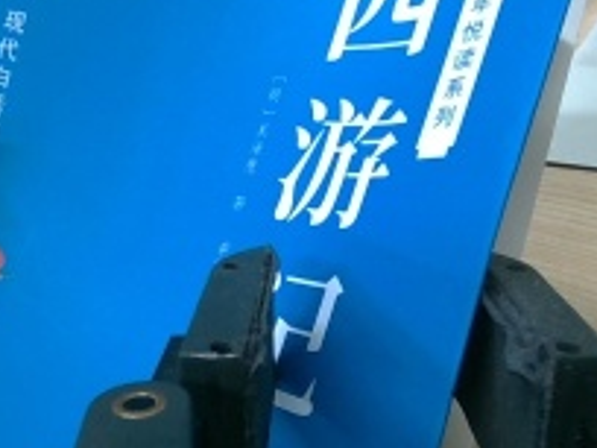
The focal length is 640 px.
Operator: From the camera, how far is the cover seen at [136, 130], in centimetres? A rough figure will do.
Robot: 13 centimetres
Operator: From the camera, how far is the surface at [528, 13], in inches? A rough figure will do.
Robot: 4 inches
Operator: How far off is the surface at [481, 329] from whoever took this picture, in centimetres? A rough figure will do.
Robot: 8 centimetres
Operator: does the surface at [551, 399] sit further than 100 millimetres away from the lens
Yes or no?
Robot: no
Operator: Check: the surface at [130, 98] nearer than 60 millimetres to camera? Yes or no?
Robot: no
